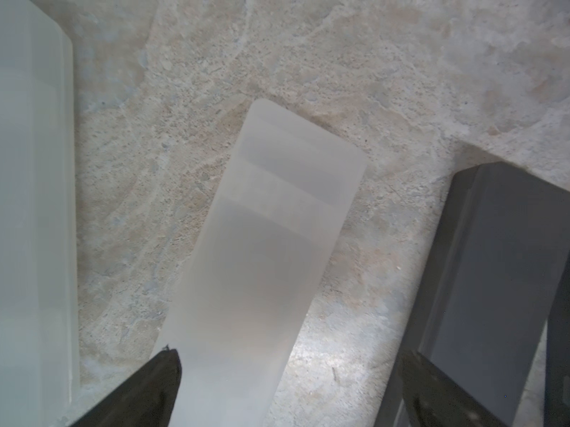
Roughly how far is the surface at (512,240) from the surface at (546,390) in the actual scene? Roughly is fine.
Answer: 11 cm
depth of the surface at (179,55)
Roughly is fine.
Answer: 14 cm
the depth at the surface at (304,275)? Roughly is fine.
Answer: 12 cm
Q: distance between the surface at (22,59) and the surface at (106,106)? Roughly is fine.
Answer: 3 cm
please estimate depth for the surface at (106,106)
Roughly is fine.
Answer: 14 cm
